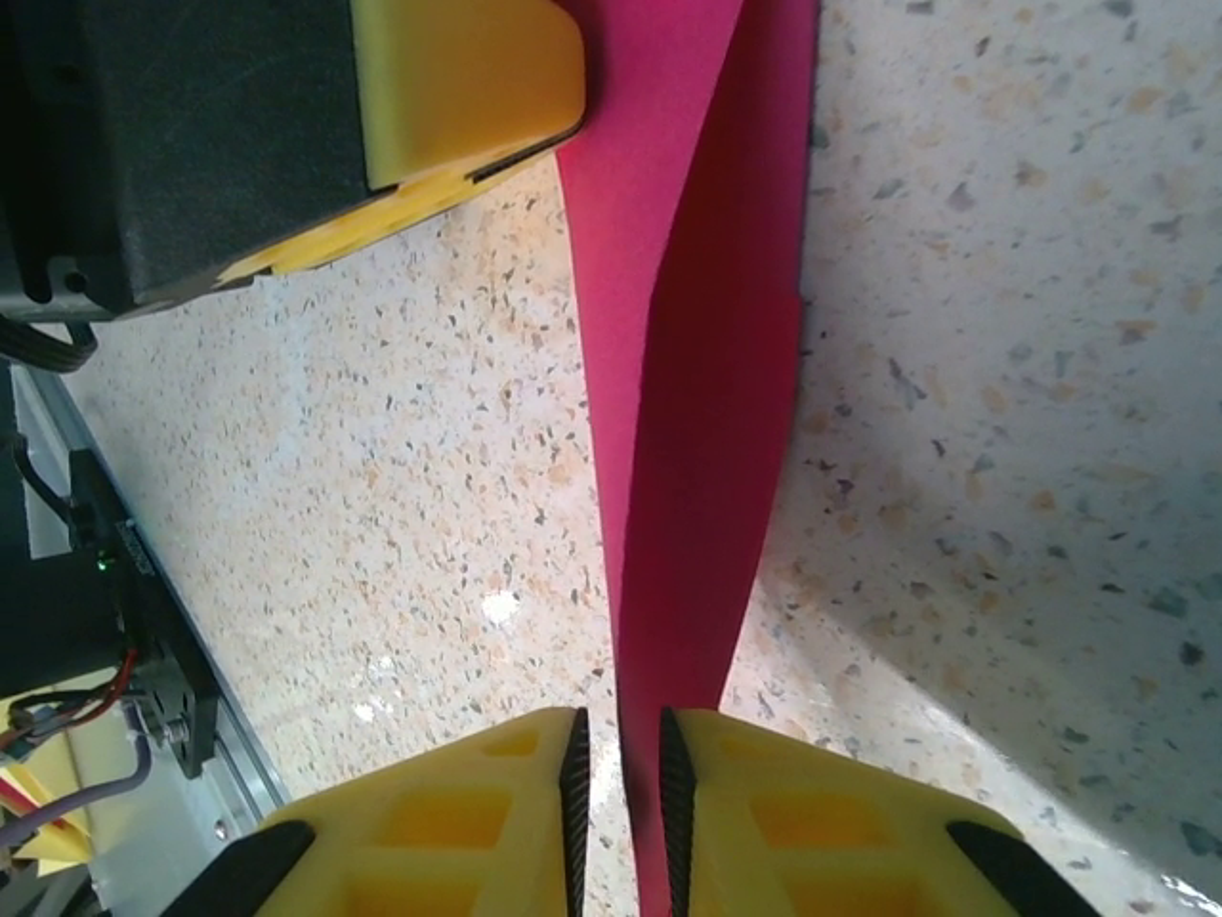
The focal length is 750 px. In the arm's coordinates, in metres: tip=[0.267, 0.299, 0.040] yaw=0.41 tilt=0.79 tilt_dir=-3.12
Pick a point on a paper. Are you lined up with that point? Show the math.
Paper: at (684, 167)
Where the gripper would land if lowered vertically: (769, 657)
Offset right in the image ≈ -0.012 m
Offset up in the image ≈ 0.073 m
Image right, in the arm's axes = (cos(yaw), sin(yaw)) = (cos(0.41), sin(0.41)) = (0.917, 0.399)
Image up, in the arm's axes = (-sin(yaw), cos(yaw)) = (-0.399, 0.917)
Move = offset right · image right + offset up · image up = -0.012 · (0.917, 0.399) + 0.073 · (-0.399, 0.917) = (-0.040, 0.062) m
New position = tip + move = (0.267, 0.299) + (-0.040, 0.062) = (0.227, 0.361) m
Distance to move = √((-0.040)² + 0.062²) = 0.074 m
Lined up (within 0.02 m)? 0.074 ≥ 0.02, so no
